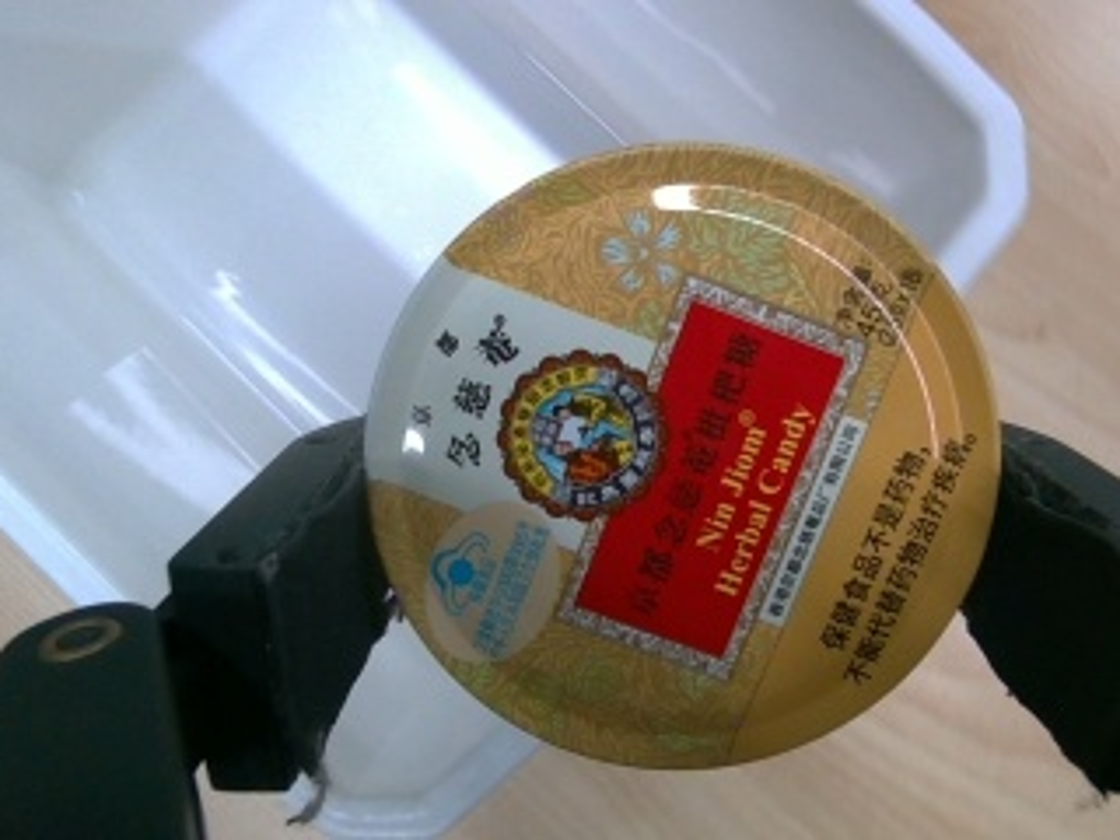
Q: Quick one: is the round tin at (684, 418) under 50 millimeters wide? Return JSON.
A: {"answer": false}
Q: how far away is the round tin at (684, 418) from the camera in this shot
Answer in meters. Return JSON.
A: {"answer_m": 0.075}
